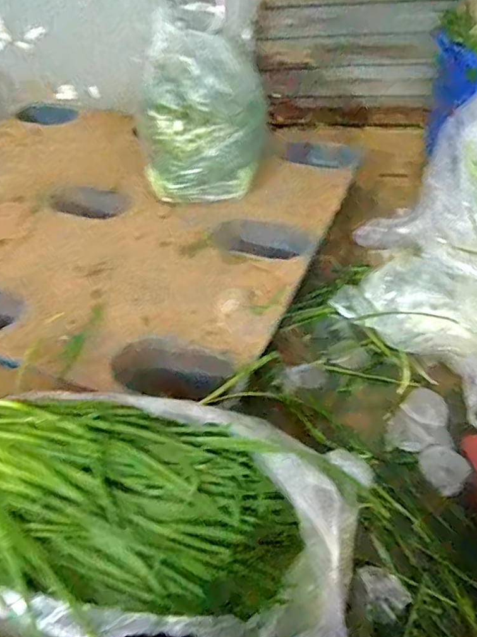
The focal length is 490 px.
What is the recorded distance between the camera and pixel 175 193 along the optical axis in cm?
113.5

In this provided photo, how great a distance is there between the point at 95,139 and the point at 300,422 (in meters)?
0.954

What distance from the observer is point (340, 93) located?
5.402ft

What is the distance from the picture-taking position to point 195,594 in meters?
0.533

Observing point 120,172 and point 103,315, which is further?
point 120,172

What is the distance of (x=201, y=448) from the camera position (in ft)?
1.938

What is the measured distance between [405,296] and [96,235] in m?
0.690

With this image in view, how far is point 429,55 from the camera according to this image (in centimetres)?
147.3

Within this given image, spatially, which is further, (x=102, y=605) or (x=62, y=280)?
(x=62, y=280)

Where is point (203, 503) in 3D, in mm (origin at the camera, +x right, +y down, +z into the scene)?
(-42, 220, 570)

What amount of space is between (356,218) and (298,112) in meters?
0.591

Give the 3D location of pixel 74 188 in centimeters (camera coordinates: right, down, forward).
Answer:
(-40.4, -32.1, 120.5)

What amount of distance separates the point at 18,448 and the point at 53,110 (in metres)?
1.233

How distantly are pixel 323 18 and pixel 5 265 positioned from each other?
1.189 metres

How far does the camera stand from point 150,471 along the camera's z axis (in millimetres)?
580

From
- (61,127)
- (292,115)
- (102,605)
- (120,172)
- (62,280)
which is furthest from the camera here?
(292,115)

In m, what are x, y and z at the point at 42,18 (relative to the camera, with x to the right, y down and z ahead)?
(-0.581, -0.888, 1.456)

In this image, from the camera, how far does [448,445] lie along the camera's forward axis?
0.831 m

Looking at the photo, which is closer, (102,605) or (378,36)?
(102,605)

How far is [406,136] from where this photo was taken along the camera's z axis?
1530 mm

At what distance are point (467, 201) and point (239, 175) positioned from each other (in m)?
0.478

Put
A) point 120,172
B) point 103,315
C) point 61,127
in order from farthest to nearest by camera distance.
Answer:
1. point 61,127
2. point 120,172
3. point 103,315

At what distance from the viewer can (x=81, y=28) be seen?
4.815 ft
